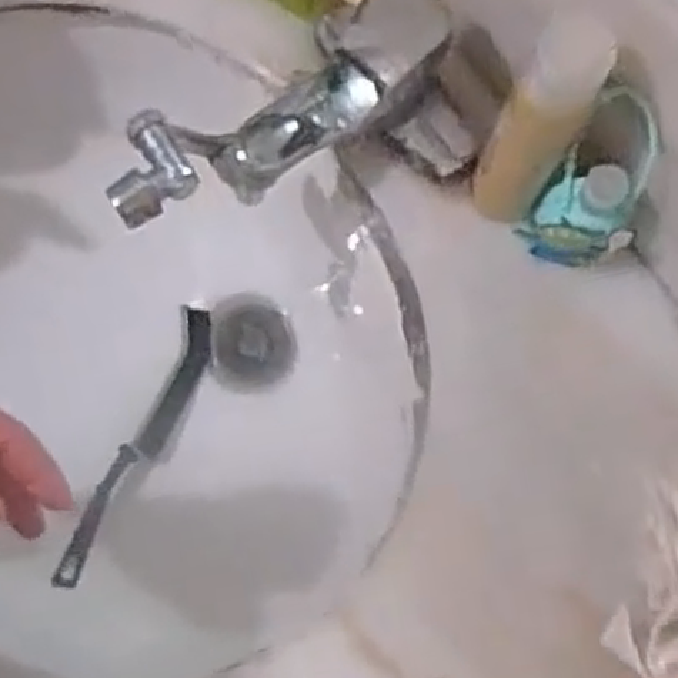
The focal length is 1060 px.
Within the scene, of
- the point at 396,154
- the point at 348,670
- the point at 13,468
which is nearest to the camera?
the point at 13,468

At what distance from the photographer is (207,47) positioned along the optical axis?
2.156ft

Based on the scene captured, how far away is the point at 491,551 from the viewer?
1.811 ft

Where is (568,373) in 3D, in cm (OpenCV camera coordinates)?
(12.2, 2.0, 57.8)

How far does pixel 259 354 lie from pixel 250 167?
0.21 metres

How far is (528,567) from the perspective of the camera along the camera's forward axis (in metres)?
0.55

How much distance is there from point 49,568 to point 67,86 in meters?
0.32

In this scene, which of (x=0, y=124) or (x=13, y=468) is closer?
(x=13, y=468)

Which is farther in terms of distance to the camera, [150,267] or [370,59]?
[150,267]

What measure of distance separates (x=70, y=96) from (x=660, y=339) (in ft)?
1.35

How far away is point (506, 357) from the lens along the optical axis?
1.933 feet

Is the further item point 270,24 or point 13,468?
point 270,24

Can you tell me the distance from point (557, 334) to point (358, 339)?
21.8 centimetres

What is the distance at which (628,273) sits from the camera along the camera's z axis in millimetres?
604

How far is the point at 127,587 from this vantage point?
65.2 cm

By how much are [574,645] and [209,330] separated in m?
0.35

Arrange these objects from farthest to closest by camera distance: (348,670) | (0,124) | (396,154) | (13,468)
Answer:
(0,124), (396,154), (348,670), (13,468)

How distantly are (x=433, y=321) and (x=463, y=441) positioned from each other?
0.07m

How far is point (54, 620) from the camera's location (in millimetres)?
630

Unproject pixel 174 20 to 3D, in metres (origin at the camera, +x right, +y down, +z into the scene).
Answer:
(-0.100, -0.190, 0.659)

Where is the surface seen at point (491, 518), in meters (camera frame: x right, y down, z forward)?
(0.079, 0.095, 0.555)

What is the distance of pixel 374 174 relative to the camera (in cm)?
62.5

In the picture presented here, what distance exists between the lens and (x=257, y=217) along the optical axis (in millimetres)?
773
